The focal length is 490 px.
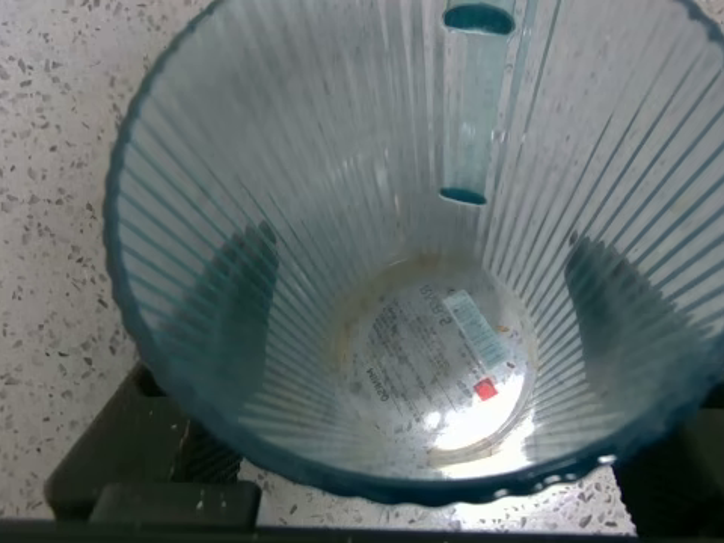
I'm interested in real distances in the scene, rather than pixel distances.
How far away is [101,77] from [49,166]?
0.121ft

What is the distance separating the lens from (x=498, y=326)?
0.157 meters

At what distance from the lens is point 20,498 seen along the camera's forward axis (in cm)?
17.0

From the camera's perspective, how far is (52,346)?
172 mm

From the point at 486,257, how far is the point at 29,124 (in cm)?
16.7

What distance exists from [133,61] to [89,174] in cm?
4.4

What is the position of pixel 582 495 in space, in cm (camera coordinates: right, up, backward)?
(7.9, -8.0, -17.2)

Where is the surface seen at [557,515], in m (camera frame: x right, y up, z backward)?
(0.070, -0.087, -0.171)

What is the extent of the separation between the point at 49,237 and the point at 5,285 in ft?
0.074

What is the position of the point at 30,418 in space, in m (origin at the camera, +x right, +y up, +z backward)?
(-0.115, -0.051, -0.171)

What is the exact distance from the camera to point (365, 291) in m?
0.161

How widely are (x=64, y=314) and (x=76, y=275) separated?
14mm

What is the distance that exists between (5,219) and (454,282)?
15.9cm

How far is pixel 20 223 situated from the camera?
174 mm

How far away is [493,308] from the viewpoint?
158 mm

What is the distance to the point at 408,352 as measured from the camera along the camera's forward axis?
159mm

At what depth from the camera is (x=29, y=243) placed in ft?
0.569

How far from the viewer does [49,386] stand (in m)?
0.172
